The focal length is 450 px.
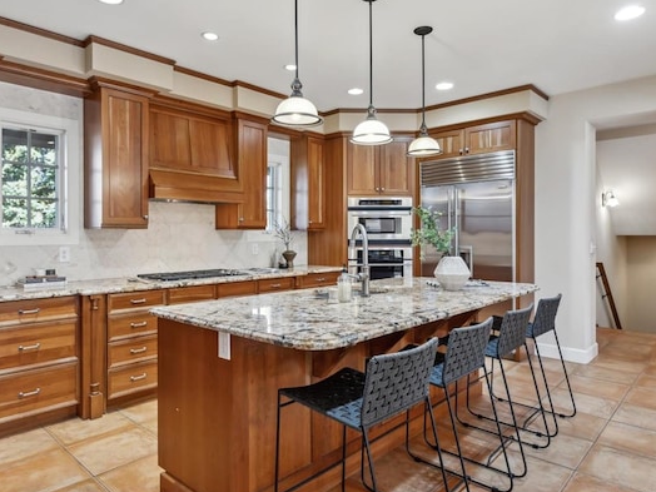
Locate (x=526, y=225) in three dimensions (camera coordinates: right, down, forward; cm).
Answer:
(204, -21, 468)

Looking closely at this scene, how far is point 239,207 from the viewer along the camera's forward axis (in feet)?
14.5

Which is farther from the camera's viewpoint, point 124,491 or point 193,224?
point 193,224

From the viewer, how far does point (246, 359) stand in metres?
1.85

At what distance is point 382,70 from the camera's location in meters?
3.97

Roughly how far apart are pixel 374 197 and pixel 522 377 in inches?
95.3

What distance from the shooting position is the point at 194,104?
4.05 meters

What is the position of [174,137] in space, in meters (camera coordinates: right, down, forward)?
(-1.37, -0.97, 3.98)

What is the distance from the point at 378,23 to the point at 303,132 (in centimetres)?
219

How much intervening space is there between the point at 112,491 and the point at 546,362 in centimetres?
402

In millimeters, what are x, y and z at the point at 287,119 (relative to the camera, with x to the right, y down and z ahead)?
(-230, -711, 2516)

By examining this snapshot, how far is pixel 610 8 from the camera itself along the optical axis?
115 inches

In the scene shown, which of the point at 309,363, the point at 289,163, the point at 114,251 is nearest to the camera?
the point at 309,363

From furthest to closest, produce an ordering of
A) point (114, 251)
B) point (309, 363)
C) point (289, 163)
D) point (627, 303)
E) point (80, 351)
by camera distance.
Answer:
point (627, 303)
point (289, 163)
point (114, 251)
point (80, 351)
point (309, 363)

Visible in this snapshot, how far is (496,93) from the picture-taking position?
4.58 m

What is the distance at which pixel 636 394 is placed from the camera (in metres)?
3.66

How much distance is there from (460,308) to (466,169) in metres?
2.89

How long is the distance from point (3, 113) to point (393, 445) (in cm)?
354

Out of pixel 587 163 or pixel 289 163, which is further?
pixel 289 163

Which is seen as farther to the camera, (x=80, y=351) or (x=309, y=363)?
(x=80, y=351)

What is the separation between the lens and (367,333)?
5.64 ft

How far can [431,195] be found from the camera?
16.9ft

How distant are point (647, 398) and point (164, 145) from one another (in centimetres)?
445
